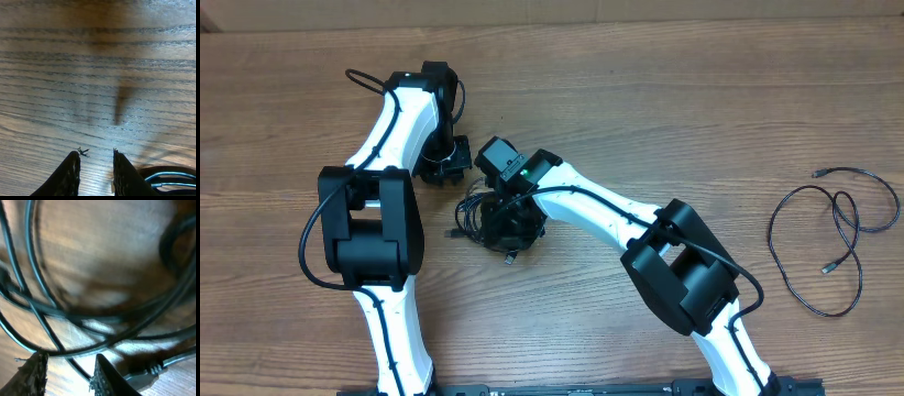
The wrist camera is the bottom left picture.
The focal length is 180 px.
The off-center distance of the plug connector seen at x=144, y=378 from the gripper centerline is 4.4 centimeters right.
